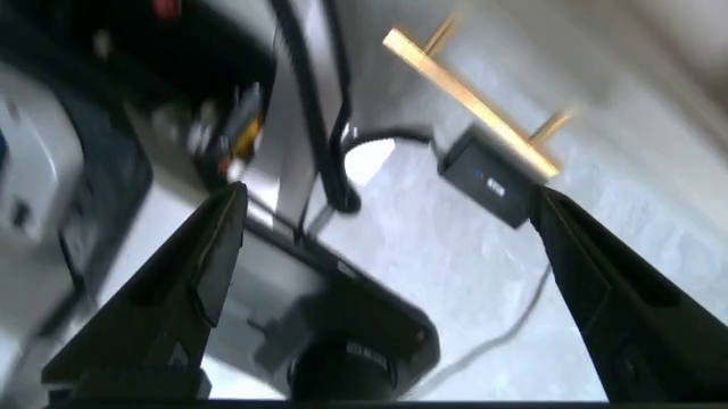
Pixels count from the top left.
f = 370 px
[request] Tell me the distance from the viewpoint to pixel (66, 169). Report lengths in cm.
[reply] It's 27.7 cm away.
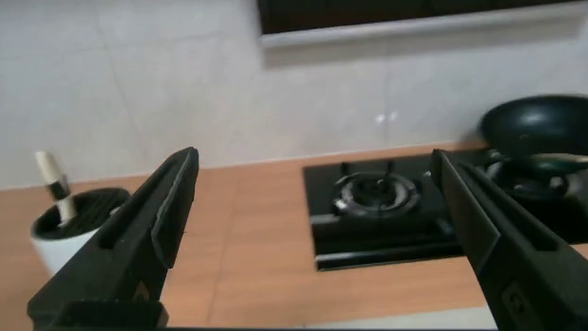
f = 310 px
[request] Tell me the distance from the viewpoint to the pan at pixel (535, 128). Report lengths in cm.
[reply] It's 83.4 cm away.
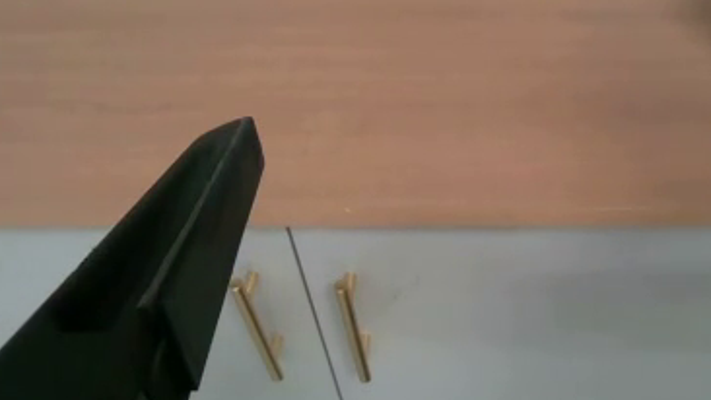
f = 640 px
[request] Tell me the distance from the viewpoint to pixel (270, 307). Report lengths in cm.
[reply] It's 55.8 cm away.
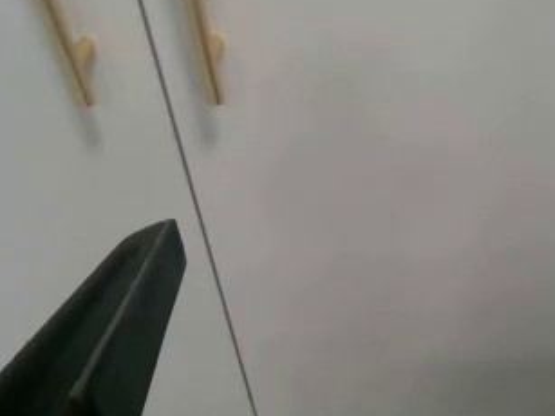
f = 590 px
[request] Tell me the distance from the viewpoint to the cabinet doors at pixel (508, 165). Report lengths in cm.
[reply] It's 39.4 cm away.
